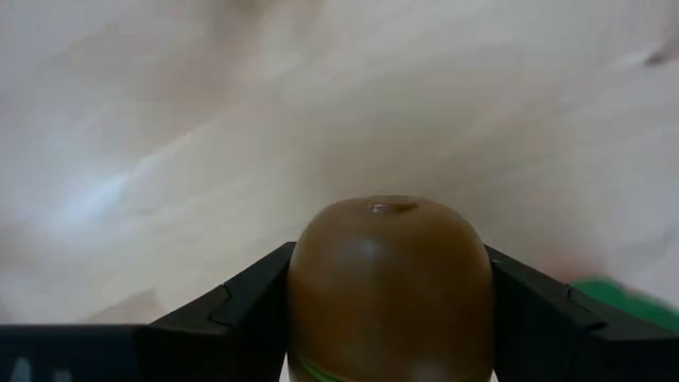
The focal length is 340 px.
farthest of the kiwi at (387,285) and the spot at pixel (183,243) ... spot at pixel (183,243)
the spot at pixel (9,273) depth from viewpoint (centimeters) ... 12.0
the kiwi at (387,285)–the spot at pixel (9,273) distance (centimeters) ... 13.7
